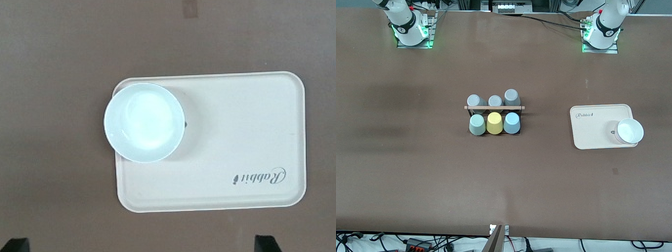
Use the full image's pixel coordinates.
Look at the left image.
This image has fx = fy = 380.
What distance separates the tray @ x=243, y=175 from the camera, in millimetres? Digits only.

615

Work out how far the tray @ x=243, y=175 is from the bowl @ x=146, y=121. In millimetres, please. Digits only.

182

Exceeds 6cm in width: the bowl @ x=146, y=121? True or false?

True

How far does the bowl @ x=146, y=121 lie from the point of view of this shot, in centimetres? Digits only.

59.4

